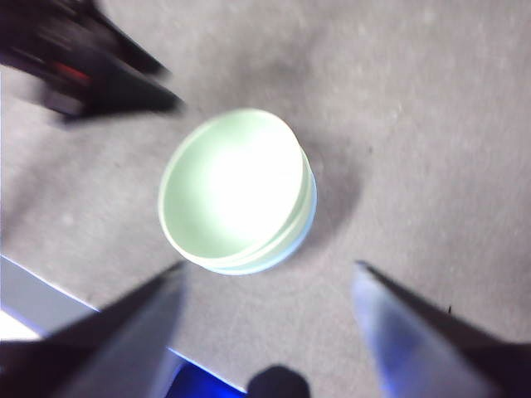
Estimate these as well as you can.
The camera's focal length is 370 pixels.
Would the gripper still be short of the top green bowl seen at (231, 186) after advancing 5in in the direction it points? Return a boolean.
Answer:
true
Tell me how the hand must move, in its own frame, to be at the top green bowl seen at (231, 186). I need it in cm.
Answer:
left: 3.6cm, down: 3.8cm, forward: 19.7cm
